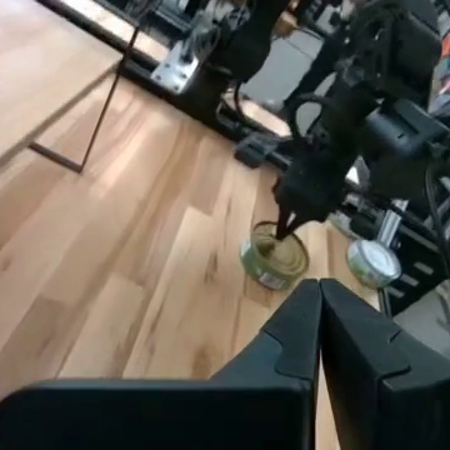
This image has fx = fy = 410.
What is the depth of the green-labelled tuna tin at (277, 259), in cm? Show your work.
Physical size ~ 7.8 cm
Edge pixels: (247, 240), (301, 274)
Apparent size = sqrt((301 - 247)**2 + (274 - 240)**2) = 64 px
Distance = focal length * physical size / apparent size = 410 * 7.8 / 64 = 50.0 cm
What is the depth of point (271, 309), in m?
0.477
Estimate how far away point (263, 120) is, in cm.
78.9
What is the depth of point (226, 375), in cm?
5.7
